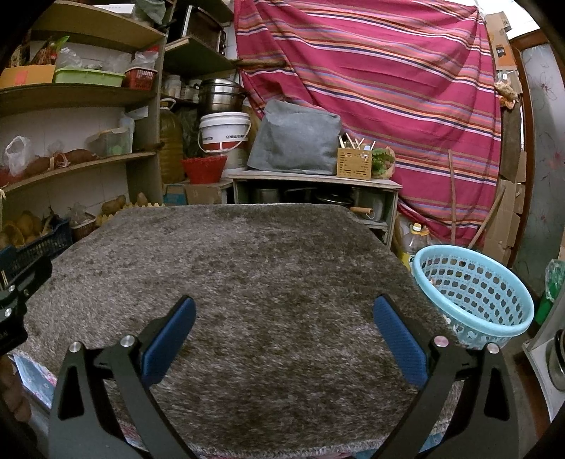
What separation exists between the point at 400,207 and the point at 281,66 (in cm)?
115.6

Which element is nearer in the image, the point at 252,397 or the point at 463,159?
the point at 252,397

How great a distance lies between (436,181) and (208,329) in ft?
4.816

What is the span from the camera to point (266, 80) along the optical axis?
111.9 cm

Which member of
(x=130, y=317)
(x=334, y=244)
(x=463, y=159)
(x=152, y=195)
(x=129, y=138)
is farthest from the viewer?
(x=463, y=159)

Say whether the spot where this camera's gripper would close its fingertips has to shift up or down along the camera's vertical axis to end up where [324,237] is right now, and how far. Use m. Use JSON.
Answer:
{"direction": "up", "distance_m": 0.026}

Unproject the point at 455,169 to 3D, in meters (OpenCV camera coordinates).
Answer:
(1.127, -0.411, 1.058)

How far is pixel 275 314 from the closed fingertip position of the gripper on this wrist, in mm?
106

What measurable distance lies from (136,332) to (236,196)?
0.873m

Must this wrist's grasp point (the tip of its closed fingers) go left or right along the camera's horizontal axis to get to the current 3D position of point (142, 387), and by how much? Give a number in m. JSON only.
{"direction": "left", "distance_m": 0.043}

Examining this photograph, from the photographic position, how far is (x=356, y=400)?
0.394 feet

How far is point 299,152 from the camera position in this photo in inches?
37.99

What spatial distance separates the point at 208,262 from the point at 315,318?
7.71 inches

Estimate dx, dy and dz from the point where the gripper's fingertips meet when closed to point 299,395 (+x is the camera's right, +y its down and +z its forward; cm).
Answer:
(1.1, 8.5, 0.0)

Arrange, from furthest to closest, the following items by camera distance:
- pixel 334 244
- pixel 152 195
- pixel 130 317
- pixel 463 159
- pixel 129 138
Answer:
pixel 463 159, pixel 152 195, pixel 129 138, pixel 334 244, pixel 130 317

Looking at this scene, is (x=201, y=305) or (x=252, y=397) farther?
(x=201, y=305)

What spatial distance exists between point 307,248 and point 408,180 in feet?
3.719

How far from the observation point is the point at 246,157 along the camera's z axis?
1.206m

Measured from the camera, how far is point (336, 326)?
0.202 metres

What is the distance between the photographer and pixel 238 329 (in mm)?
199

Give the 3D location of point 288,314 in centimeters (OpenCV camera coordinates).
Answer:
(0.5, 8.8, 22.1)

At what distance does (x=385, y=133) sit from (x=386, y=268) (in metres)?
1.106

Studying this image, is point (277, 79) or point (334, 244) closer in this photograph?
point (334, 244)

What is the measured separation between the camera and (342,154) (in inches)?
34.62

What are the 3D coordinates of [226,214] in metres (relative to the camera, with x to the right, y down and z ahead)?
(-0.146, -0.045, 0.547)

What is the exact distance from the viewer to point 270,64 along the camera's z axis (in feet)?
3.498

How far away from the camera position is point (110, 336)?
0.527 feet
